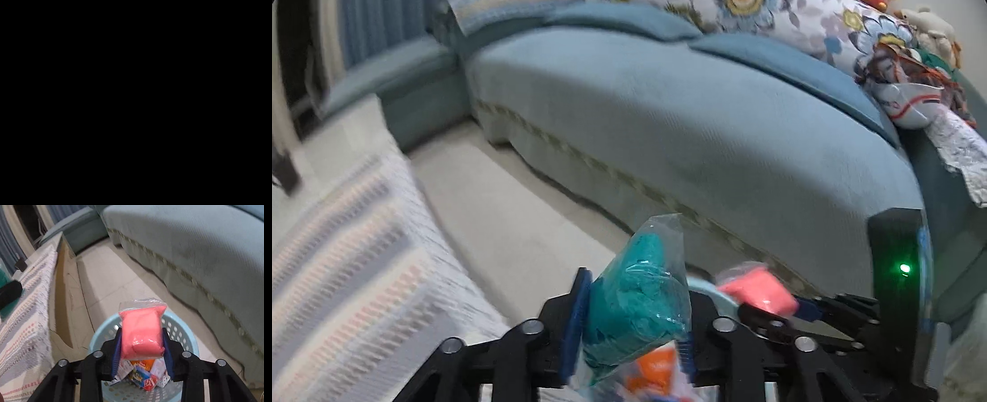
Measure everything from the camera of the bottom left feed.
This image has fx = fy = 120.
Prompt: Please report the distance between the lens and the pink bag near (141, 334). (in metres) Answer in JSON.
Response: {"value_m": 0.105}

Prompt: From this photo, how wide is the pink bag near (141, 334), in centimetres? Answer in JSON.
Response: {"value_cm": 3.8}

